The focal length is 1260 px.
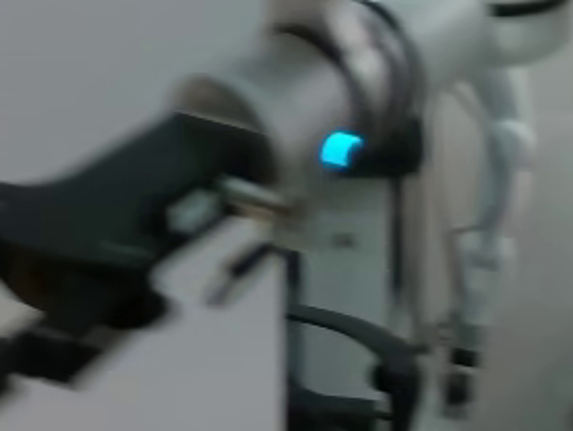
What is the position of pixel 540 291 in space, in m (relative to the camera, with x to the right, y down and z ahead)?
(0.530, 0.162, 2.754)

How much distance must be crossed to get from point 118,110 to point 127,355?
0.152m

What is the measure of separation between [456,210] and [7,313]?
1895 mm

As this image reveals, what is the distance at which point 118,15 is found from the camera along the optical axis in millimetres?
734

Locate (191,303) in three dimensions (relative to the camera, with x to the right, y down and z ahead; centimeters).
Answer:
(-5.8, 5.4, 77.1)

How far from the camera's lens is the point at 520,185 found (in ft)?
7.677

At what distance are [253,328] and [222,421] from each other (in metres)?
0.064

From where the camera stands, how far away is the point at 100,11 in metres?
0.732

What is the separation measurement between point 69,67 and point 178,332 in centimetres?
17.5

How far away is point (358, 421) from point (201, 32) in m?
1.873

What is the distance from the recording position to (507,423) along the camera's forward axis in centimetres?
281.6

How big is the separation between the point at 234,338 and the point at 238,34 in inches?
7.28

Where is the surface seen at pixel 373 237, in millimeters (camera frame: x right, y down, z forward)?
(169, 43, 2521)

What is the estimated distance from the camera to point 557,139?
2.690 meters

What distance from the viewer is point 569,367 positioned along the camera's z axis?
2.791 m

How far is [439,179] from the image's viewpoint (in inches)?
101.16

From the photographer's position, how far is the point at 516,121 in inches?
91.68

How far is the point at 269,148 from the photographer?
1.488 feet
